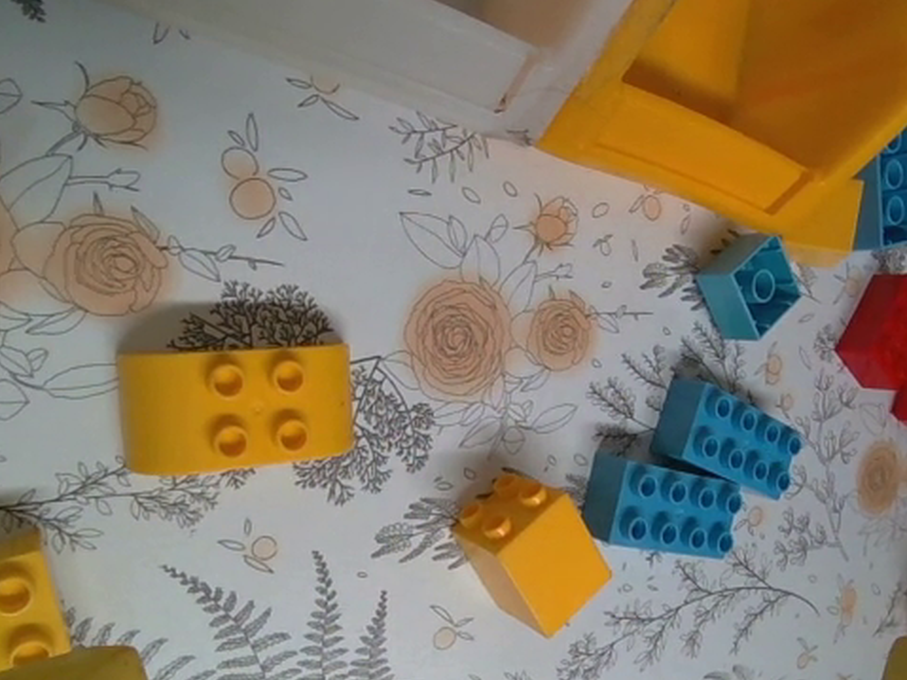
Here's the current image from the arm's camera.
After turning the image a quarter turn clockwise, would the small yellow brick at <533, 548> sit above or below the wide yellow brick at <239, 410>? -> below
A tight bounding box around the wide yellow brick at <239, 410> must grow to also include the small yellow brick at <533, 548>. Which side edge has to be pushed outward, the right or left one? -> right
